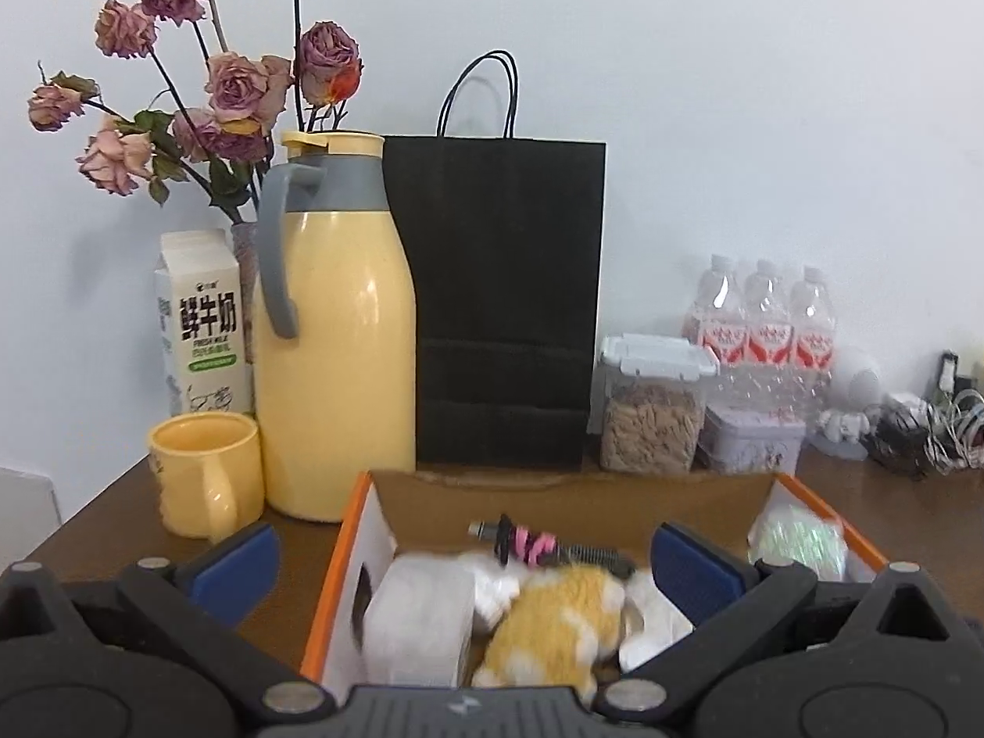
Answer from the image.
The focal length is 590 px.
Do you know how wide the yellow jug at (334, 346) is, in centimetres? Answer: 13.2 centimetres.
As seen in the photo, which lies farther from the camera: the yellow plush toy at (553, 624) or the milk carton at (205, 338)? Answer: The milk carton.
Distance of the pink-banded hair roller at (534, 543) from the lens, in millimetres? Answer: 337 millimetres.
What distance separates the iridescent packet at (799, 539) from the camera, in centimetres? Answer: 28.6 centimetres.
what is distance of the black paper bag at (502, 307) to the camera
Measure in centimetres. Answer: 56.1 centimetres.
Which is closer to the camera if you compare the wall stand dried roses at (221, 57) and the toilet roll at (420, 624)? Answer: The toilet roll.
